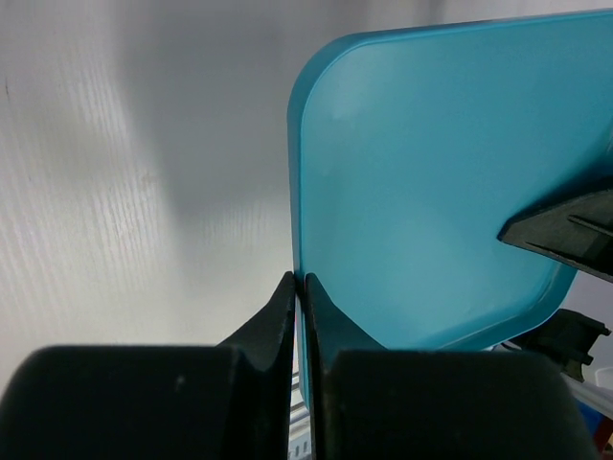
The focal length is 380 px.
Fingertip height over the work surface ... 153mm
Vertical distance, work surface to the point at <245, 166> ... 0mm
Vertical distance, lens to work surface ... 263mm
